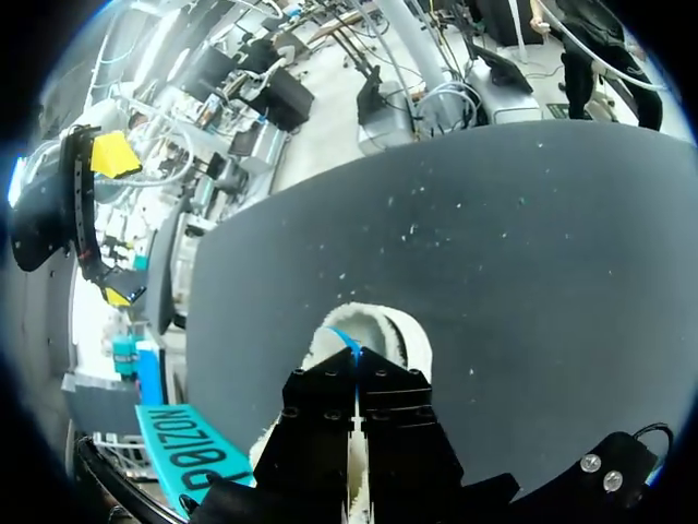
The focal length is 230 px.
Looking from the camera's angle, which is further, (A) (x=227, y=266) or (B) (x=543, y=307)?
(A) (x=227, y=266)

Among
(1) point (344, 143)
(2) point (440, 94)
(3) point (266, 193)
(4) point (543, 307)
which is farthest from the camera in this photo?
(3) point (266, 193)

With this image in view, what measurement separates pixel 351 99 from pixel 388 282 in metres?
1.909

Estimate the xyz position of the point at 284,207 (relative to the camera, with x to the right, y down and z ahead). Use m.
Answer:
(-0.098, -0.082, 0.297)

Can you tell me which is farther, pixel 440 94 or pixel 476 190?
pixel 440 94

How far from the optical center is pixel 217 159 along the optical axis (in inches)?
69.98

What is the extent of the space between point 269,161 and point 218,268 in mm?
1597

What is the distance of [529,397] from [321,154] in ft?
5.528

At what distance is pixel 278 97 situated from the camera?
1.471 meters

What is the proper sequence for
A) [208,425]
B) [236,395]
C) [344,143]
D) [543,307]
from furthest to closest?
[344,143] → [208,425] → [236,395] → [543,307]

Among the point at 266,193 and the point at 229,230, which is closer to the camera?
the point at 229,230

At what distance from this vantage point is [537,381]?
0.108 metres

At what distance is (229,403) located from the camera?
0.286m

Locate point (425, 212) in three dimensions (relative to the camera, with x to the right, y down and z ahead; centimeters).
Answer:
(5.9, -4.7, 18.4)

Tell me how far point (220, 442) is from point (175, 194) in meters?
4.039

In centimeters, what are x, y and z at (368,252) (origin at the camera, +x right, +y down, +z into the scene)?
(1.1, -1.4, 20.6)

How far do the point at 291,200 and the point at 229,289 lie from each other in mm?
180

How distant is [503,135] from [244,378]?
0.419 m

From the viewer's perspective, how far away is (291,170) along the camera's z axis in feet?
5.362

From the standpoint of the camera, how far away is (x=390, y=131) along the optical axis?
79.1 centimetres

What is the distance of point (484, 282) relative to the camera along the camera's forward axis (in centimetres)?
14.7

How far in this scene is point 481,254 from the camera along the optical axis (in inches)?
5.99

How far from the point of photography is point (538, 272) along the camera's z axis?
0.411ft
